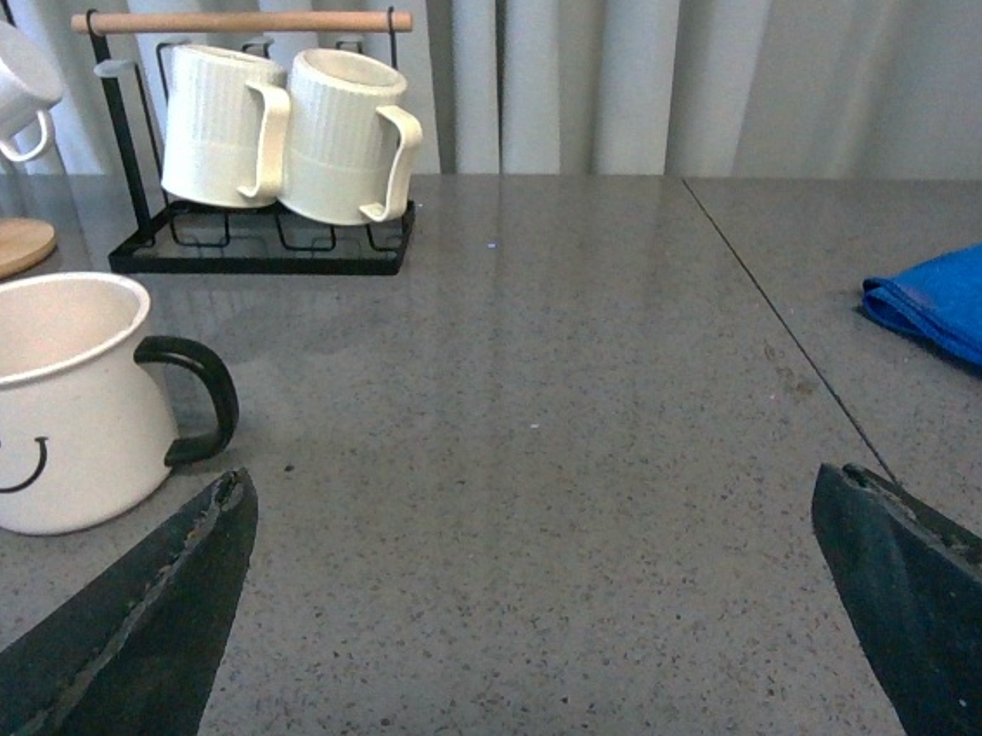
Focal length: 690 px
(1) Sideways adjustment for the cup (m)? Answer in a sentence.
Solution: With respect to the gripper tips, the lateral displacement of the cup is 0.161 m to the left.
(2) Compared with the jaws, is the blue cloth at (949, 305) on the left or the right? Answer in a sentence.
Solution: In this image, the blue cloth sits on the gripper's right.
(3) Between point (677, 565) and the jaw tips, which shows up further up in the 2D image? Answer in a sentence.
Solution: In the 2D image, the jaw tips appear further up.
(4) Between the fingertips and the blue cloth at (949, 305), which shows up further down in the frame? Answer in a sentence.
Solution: The fingertips are further down in the frame.
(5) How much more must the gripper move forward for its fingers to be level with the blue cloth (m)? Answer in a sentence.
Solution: Along the tool axis, the blue cloth sits beyond the tool tip by 0.285 m.
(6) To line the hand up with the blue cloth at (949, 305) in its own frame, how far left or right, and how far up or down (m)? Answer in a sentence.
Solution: To line the gripper up with the blue cloth at (949, 305) in its own frame, it should move 0.284 m to the right and 0.122 m down.
